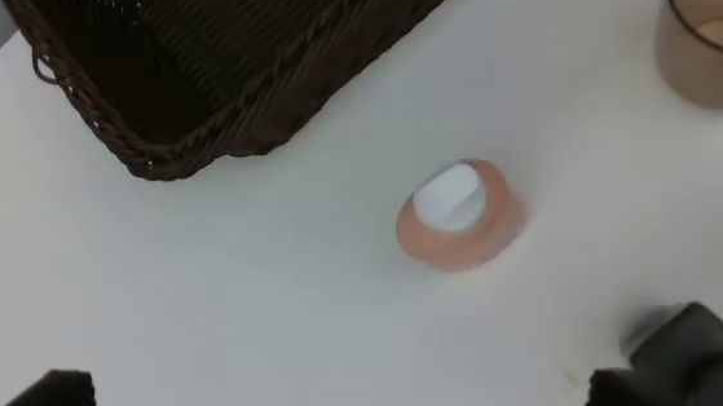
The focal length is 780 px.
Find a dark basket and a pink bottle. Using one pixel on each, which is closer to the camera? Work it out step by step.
Dark basket: pixel (194, 150), depth ≈ 36.6 cm
Pink bottle: pixel (461, 216), depth ≈ 32.2 cm
Compare the depths: 32.2 < 36.6
Closer: pink bottle
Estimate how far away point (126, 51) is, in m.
0.47
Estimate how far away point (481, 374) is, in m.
0.40
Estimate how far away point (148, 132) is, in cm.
40.0
